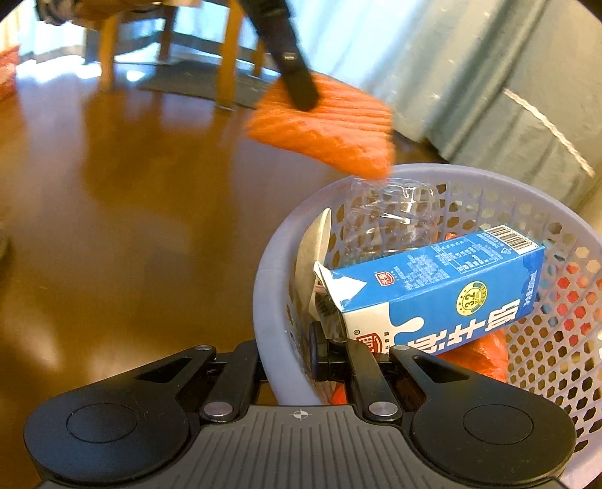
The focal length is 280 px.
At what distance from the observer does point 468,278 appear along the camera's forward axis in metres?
0.11

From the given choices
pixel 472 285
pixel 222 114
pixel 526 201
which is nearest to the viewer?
pixel 472 285

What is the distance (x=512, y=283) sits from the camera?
10.9 centimetres

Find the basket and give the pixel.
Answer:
(263, 301)

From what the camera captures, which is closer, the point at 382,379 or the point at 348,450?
the point at 348,450

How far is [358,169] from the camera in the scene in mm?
139

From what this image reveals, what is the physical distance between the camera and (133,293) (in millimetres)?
266

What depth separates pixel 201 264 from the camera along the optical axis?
315 millimetres

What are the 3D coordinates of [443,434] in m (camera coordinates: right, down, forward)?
(0.029, 0.035, 0.043)

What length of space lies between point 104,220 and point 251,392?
1.169 ft

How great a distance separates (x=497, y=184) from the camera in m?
0.16

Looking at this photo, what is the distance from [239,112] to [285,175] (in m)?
0.26

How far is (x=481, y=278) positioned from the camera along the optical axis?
0.352ft

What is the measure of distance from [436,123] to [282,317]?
0.99m

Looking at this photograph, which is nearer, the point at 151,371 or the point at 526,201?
the point at 151,371

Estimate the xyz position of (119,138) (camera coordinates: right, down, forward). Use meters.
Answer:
(-0.346, -0.230, 0.423)

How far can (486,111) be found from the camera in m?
0.63

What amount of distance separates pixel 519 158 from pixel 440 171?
66.4cm
